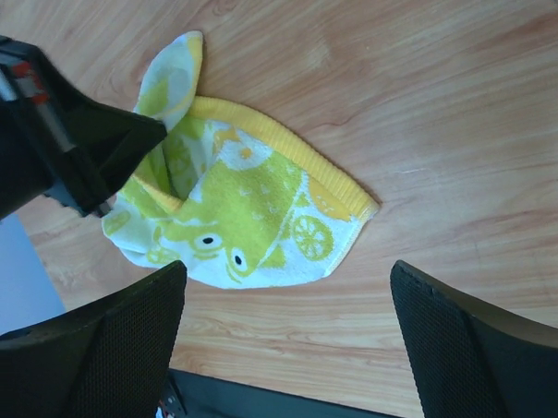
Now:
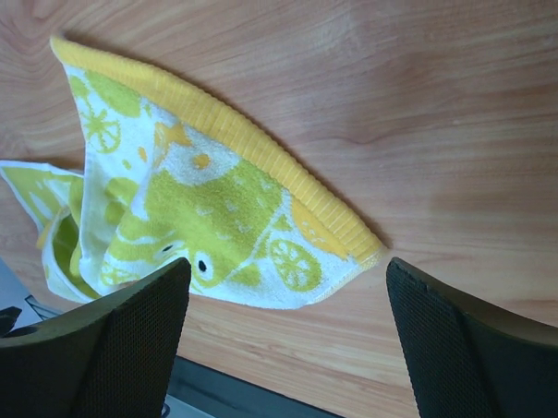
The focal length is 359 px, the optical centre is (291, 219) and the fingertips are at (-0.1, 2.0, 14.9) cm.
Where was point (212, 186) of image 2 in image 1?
[252, 172]
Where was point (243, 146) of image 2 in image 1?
[274, 140]
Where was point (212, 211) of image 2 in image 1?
[251, 192]
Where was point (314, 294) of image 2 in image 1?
[329, 260]
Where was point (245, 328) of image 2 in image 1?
[267, 320]
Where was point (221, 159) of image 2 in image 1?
[259, 151]
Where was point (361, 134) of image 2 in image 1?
[339, 118]
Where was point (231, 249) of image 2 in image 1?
[262, 231]
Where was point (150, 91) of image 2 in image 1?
[212, 114]
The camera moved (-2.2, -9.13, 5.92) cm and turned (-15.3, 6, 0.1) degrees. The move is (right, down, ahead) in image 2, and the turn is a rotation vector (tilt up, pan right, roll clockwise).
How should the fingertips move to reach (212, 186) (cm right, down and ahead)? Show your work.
Match in image 1: (252, 172)
Lens distortion: small
Corrected for the turn = (252, 172) rotated by (15.3, -6, -0.1) degrees = (208, 67)
Shift in y = 67 - 186 = -119 px
Pixels from centre = 67 - 219 = -152 px
Depth = (focal length · move down - pixels from centre · move ahead) / shift = (359 · (-9.13) - (-152) · 5.92) / (-119) = (-3277.67 - (-899.84)) / (-119) = -2377.83 / (-119) = 20.0 cm
Right of the camera = (x - centre x) · depth / focal length = (212 - 291) · 20.0 / 359 = -4.4 cm
Down from the camera = (y - centre y) · depth / focal length = (186 - 219) · 20.0 / 359 = -1.8 cm
Offset = (right, down, depth) - fingertips = (-4.4, -1.8, 20.0) - (-0.1, 2.0, 14.9) = (-4.3, -3.8, 5.1) cm
Would closing now pinch that exact spot? no
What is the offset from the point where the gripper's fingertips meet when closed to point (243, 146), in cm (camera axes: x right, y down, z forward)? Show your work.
Match in image 1: (274, 140)
Lens distortion: small
Corrected for the turn = (274, 140) rotated by (15.3, -6, -0.1) degrees = (232, 29)
Shift in y = 29 - 146 = -117 px
Pixels from centre = 29 - 219 = -190 px
Depth = (focal length · move down - pixels from centre · move ahead) / shift = (359 · (-9.13) - (-190) · 5.92) / (-117) = (-3277.67 - (-1124.8)) / (-117) = -2152.87 / (-117) = 18.4 cm
Right of the camera = (x - centre x) · depth / focal length = (243 - 291) · 18.4 / 359 = -2.5 cm
Down from the camera = (y - centre y) · depth / focal length = (146 - 219) · 18.4 / 359 = -3.7 cm
Offset = (right, down, depth) - fingertips = (-2.5, -3.7, 18.4) - (-0.1, 2.0, 14.9) = (-2.4, -5.7, 3.5) cm
Would closing now pinch that exact spot? no
